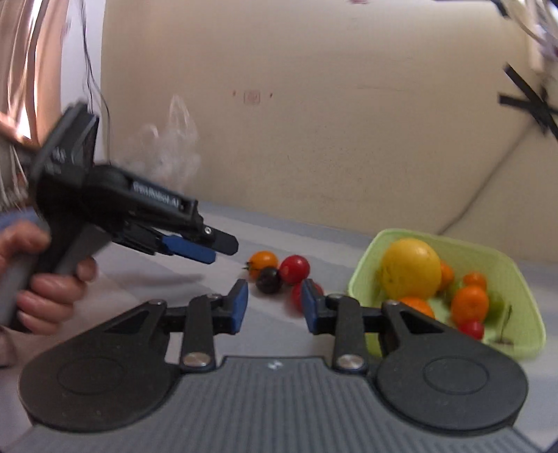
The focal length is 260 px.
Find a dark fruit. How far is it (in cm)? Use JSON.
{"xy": [268, 282], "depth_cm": 25.0}
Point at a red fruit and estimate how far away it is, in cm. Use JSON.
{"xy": [295, 268], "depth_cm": 24.1}
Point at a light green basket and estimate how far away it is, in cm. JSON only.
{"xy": [491, 260], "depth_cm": 21.4}
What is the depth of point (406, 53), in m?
0.280
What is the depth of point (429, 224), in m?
0.358
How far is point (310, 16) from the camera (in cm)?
31.6
